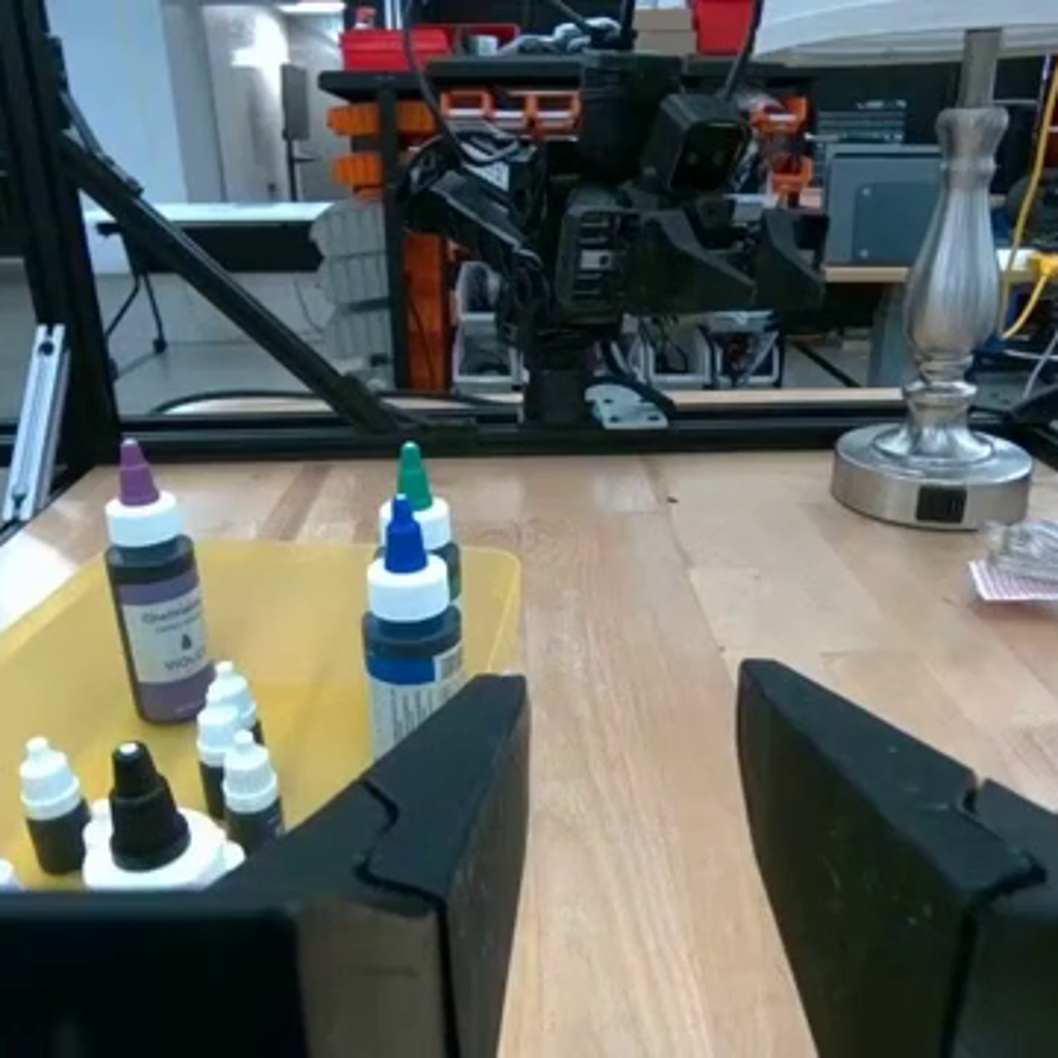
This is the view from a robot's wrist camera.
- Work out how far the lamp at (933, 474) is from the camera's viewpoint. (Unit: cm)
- About 59.1 cm from the camera.
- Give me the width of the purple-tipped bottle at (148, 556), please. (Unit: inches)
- About 1.2 in.
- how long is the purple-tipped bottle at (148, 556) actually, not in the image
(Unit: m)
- 0.116 m, roughly.
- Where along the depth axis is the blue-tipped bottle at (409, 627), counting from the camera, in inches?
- 11.0 in from the camera.
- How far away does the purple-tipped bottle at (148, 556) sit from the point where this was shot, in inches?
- The camera is 14.7 in from the purple-tipped bottle at (148, 556).
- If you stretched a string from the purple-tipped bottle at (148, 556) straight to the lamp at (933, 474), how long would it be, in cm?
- 45.7 cm or so.
